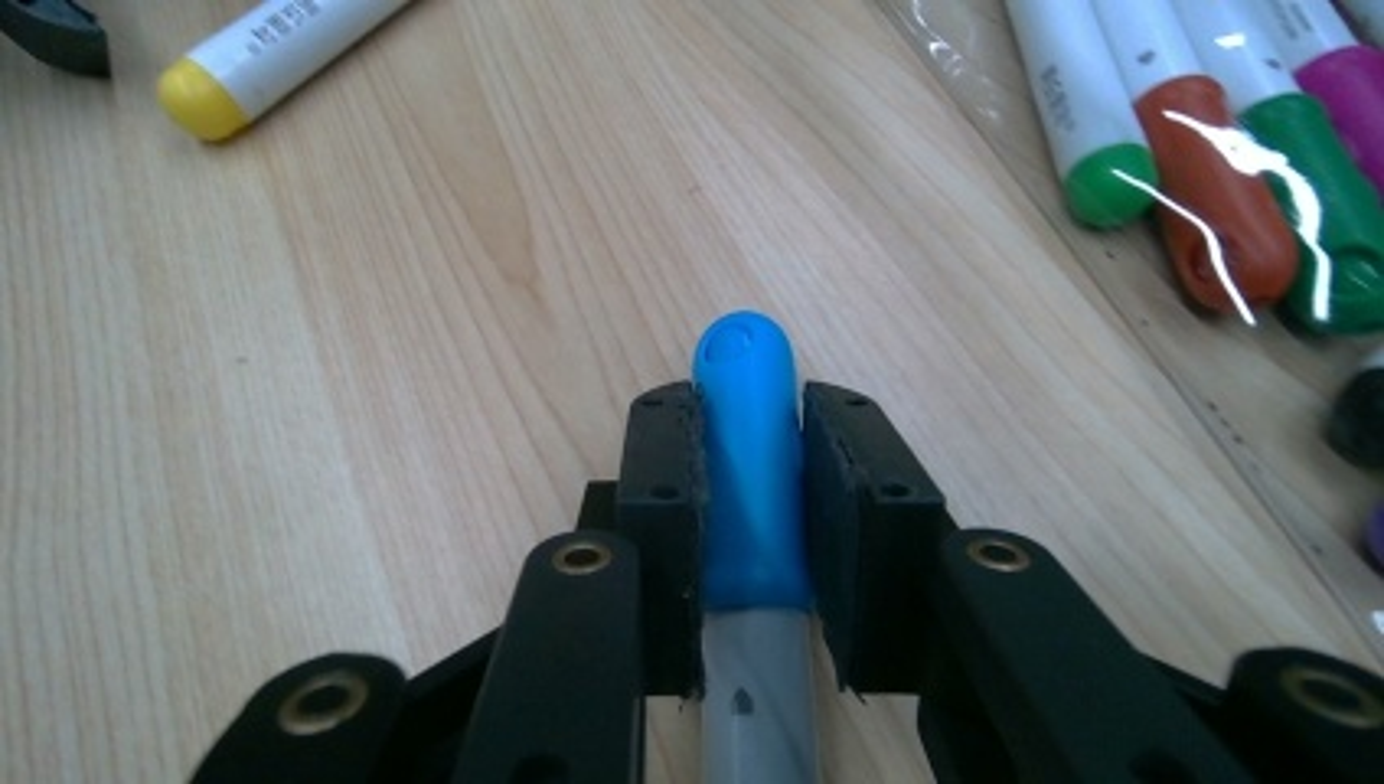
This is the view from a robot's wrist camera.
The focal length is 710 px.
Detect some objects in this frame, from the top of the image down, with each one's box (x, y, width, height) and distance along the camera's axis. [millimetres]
1. yellow marker: [157, 0, 254, 140], 139 mm
2. green marker: [1175, 0, 209, 333], 119 mm
3. green marker: [1005, 0, 151, 229], 131 mm
4. brown marker: [1093, 0, 206, 320], 120 mm
5. clear plastic bag: [878, 0, 506, 634], 124 mm
6. black plastic part: [1325, 369, 59, 98], 112 mm
7. black plastic part: [803, 382, 153, 311], 84 mm
8. black plastic part: [617, 382, 88, 314], 86 mm
9. purple marker: [1364, 506, 20, 62], 107 mm
10. black plastic part: [450, 529, 193, 255], 62 mm
11. black plastic part: [930, 529, 320, 255], 59 mm
12. black plastic part: [1218, 647, 166, 137], 60 mm
13. black plastic part: [193, 653, 212, 131], 63 mm

